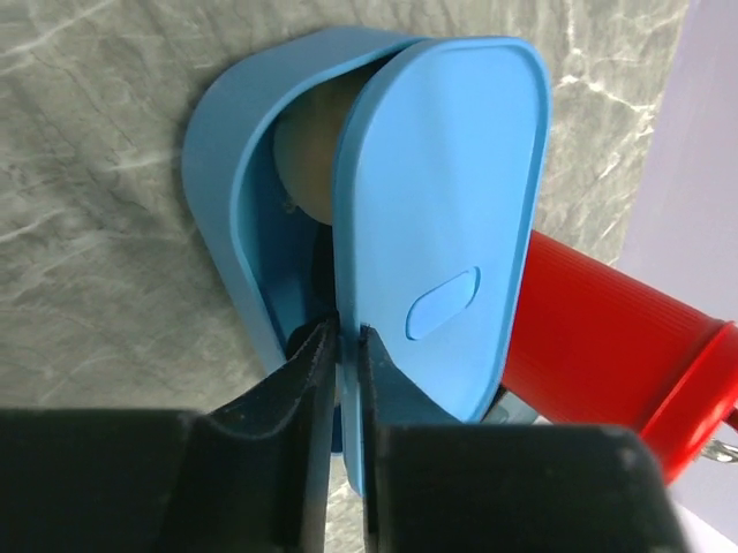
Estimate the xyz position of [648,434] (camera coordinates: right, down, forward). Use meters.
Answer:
(0.140, 0.077, 0.222)

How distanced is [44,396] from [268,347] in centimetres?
7.8

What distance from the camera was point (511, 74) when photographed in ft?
0.485

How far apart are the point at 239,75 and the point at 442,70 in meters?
0.058

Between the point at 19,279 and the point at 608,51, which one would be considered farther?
the point at 608,51

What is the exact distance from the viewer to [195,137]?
0.428ft

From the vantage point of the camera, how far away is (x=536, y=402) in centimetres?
27.3

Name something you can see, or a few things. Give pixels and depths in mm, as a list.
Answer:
- rounded lunch box [225, 161]: 116 mm
- beige ball [302, 151]: 146 mm
- glossy blue lid [444, 207]: 155 mm

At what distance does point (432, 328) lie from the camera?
180 millimetres

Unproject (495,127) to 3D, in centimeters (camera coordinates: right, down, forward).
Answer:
(4.4, -5.2, 15.4)

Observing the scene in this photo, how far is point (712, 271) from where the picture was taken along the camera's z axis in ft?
1.542

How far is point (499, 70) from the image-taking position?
14.3cm

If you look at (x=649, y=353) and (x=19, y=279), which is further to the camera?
(x=649, y=353)

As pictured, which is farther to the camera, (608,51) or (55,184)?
(608,51)

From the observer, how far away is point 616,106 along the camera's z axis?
1.110 feet

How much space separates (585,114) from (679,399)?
19.8 centimetres

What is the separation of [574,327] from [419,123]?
0.572 ft

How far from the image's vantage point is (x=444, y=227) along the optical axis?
0.159 m
